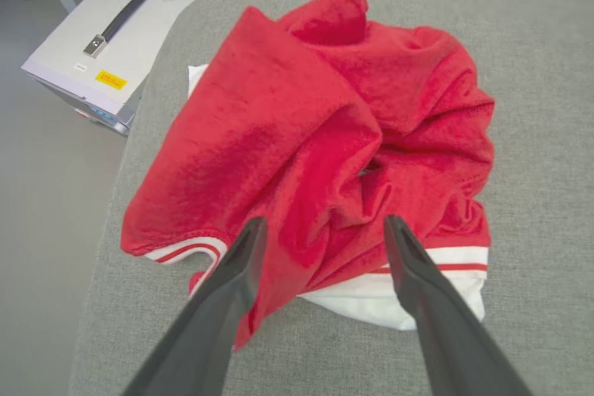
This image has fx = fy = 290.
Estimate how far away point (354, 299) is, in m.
0.153
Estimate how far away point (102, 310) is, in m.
0.182
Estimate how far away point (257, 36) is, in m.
0.103
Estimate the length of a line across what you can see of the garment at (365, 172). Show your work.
Actual size ≈ 17.1 cm
Edge pixels: (149, 170), (487, 174)
Apparent size = √((487 − 149)² + (174 − 170)²) = 338 px
